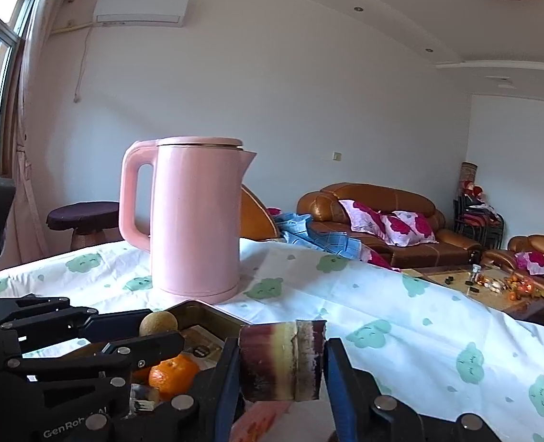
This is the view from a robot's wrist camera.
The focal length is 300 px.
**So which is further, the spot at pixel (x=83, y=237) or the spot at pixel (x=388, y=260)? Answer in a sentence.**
The spot at pixel (x=388, y=260) is further.

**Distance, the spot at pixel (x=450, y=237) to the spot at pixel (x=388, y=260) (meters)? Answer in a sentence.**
My estimate is 1.42 meters.

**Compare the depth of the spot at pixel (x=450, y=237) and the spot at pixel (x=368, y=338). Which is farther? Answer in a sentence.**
That's the spot at pixel (x=450, y=237).

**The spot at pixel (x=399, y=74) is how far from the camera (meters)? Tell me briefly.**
About 3.12 meters.

